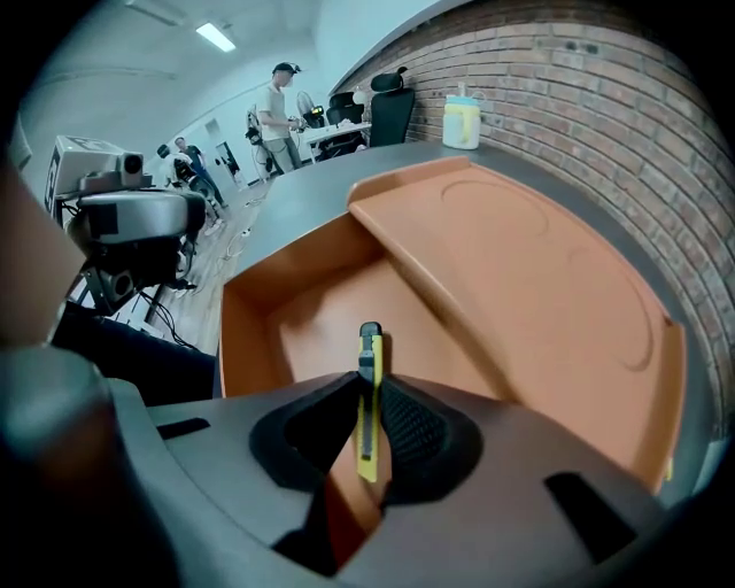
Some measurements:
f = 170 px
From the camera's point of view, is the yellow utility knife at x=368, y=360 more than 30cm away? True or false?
False
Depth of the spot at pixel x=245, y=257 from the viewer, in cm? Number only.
24.3
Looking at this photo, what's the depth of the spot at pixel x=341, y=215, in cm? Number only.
13.0
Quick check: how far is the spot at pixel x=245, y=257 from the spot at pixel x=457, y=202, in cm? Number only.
29.6
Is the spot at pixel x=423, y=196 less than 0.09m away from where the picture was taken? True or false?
False
